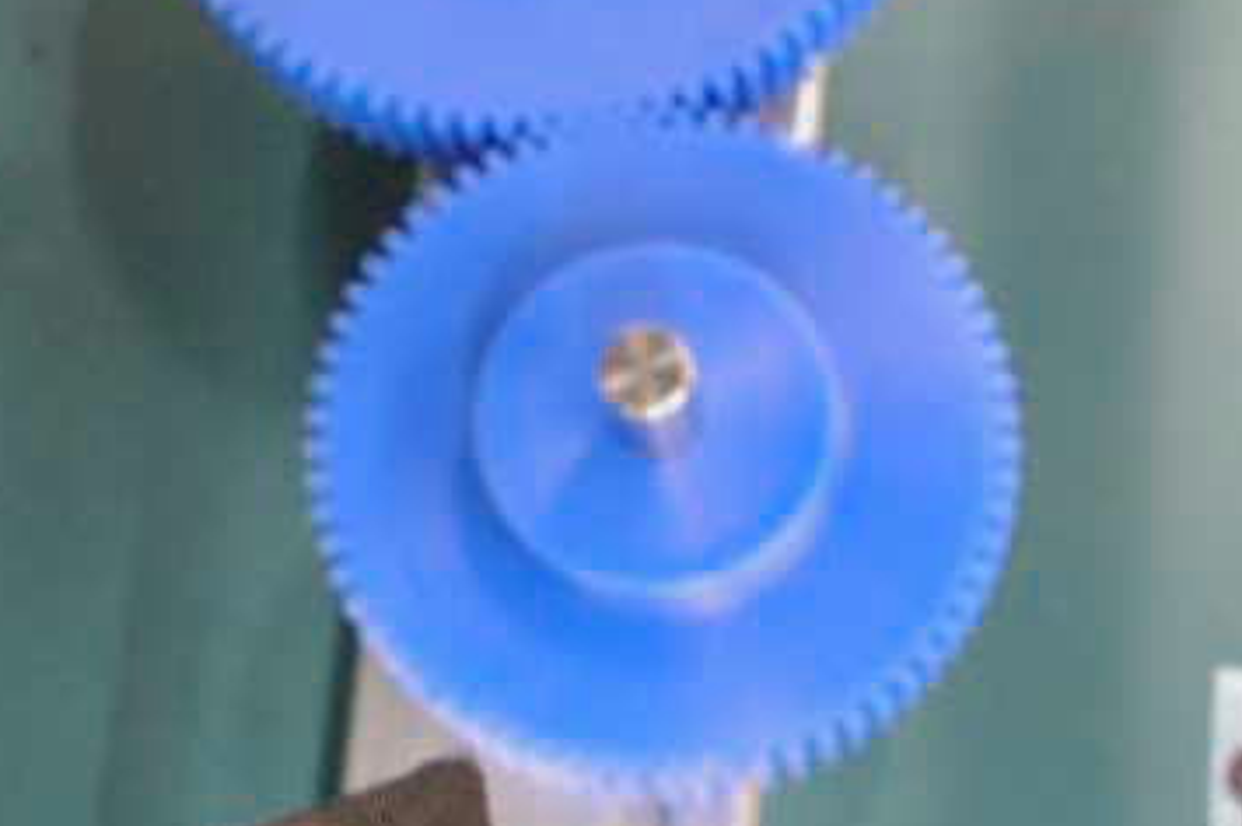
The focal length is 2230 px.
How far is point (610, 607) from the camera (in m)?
0.302
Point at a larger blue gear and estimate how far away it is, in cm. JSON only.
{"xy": [697, 617], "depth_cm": 30.2}
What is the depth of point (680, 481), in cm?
29.6
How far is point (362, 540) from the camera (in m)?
0.305
